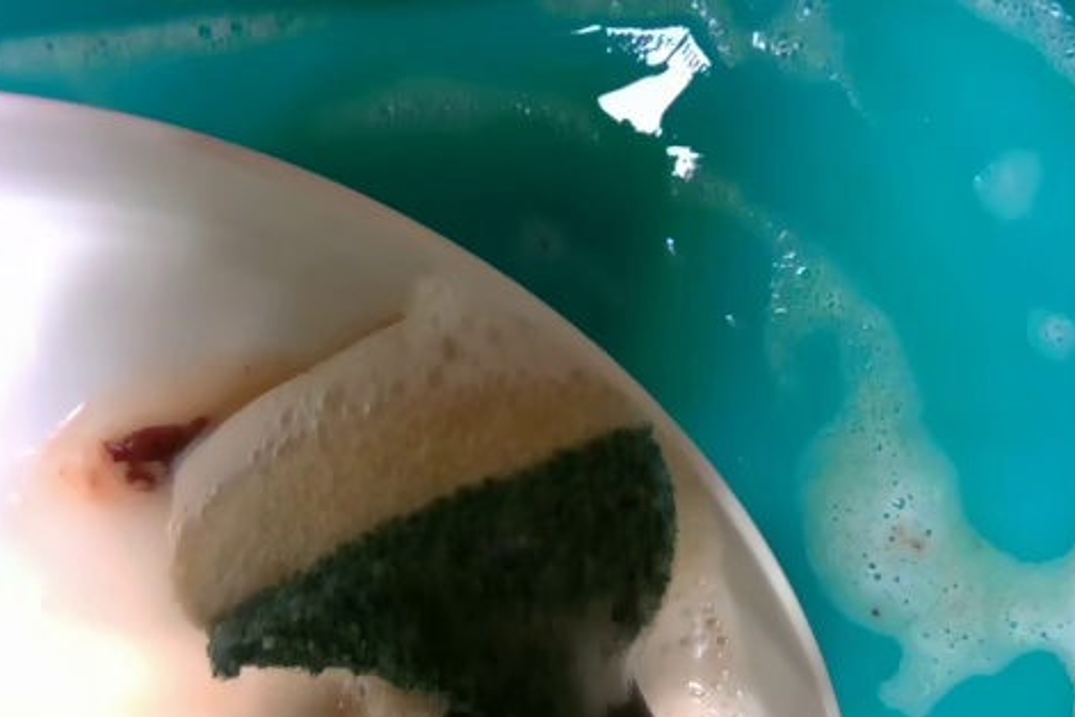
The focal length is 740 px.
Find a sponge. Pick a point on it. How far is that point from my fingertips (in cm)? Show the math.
Where the fingertips would meet: at (544, 680), depth ≈ 9.5 cm
Sponge: at (423, 505), depth ≈ 8.0 cm
Forward = object depth - fingertip depth = 8.0 - 9.5 = -1.5 cm
Right of the fingertips ≈ -1.3 cm
Down from the fingertips ≈ -2.4 cm
Straight-line distance = √(forward² + right² + down²) = √((-1.5)² + (-1.3)² + (-2.4)²) = 3.1 cm
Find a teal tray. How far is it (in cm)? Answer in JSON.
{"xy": [423, 99], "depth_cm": 8.3}
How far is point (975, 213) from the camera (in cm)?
8.9
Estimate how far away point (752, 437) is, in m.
0.10
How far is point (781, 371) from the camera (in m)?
0.09
